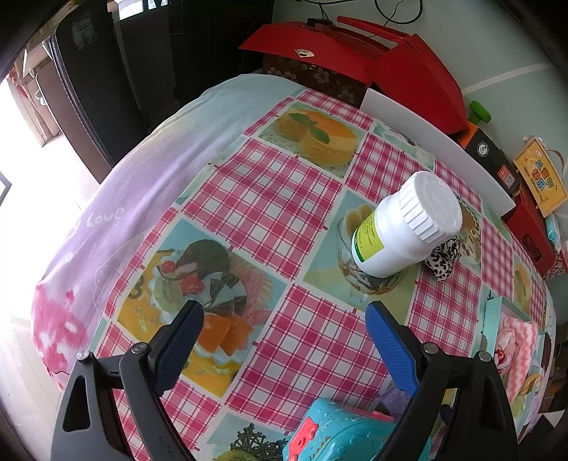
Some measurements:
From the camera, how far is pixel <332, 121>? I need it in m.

0.271 m

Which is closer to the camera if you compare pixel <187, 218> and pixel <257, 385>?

pixel <257, 385>

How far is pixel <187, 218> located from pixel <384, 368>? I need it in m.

0.228 m

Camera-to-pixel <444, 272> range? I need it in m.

0.181 m

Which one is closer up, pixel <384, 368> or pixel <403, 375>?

pixel <403, 375>

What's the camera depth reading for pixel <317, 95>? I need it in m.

0.297 m

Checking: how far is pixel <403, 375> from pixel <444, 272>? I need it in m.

0.171 m

